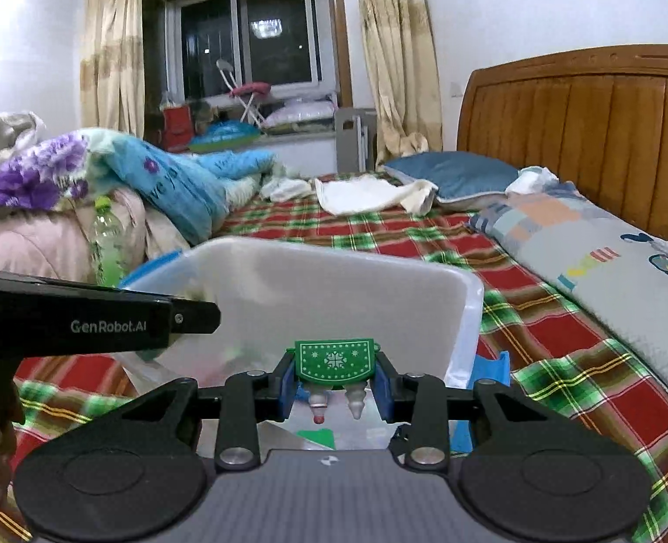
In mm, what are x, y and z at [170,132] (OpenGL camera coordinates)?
(-1173, 1012, -1993)

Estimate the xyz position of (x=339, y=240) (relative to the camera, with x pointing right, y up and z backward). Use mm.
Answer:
(11, 68, -706)

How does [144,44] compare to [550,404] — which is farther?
[144,44]

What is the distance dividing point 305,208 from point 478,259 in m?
0.585

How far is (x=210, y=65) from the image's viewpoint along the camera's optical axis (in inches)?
87.65

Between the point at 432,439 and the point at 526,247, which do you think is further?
the point at 526,247

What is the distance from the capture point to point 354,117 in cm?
191.1

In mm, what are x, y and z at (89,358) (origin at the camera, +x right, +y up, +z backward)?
(-348, -120, -357)

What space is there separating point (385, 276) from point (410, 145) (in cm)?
160.2

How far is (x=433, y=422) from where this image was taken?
0.221ft

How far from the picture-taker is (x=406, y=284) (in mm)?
249

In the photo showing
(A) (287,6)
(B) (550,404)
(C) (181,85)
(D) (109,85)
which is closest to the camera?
(B) (550,404)

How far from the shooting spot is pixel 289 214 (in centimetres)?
95.1

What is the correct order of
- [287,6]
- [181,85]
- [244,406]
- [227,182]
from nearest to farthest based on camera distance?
1. [244,406]
2. [227,182]
3. [287,6]
4. [181,85]

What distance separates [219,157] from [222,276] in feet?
3.283

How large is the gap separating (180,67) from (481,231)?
280.0 centimetres

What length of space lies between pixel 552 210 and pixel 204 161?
113.6 cm

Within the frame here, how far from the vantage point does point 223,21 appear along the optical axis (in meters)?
2.060

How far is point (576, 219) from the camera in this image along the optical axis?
513 mm

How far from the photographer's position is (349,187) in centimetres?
108.1

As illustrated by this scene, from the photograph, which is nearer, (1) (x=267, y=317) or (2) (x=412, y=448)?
(2) (x=412, y=448)

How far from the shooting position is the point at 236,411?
0.073m

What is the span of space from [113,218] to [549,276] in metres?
0.716
